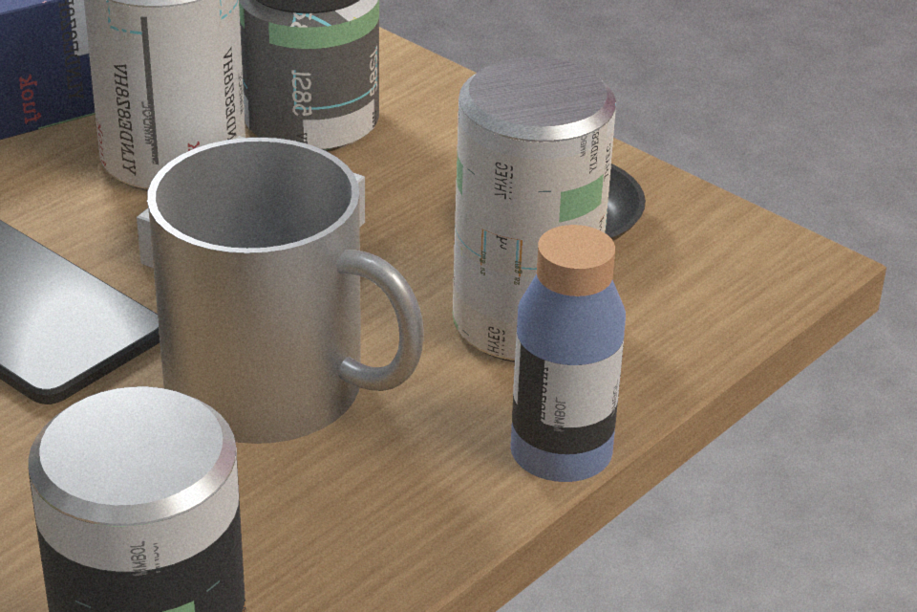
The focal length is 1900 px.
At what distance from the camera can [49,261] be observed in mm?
882

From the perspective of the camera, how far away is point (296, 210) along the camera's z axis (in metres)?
0.82

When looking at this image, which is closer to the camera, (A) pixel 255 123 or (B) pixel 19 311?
(B) pixel 19 311

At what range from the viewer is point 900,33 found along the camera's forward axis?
106.49 inches

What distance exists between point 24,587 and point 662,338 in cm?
30.7

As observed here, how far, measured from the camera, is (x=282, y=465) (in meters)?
0.78

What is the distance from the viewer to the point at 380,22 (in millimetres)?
2694

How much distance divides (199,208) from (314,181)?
0.168 feet

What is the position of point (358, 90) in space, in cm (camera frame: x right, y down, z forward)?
(-5.1, -10.9, 96.4)

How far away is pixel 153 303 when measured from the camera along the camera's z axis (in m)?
0.87

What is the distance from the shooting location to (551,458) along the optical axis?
77.3 cm

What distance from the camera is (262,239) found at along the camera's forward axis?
83.3 centimetres

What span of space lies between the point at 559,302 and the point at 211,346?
0.472ft

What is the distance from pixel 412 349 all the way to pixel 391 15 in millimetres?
1993

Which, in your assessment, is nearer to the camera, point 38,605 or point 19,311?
point 38,605

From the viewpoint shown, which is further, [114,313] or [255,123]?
[255,123]

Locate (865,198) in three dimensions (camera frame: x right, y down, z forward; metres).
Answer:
(0.506, -0.133, 2.355)
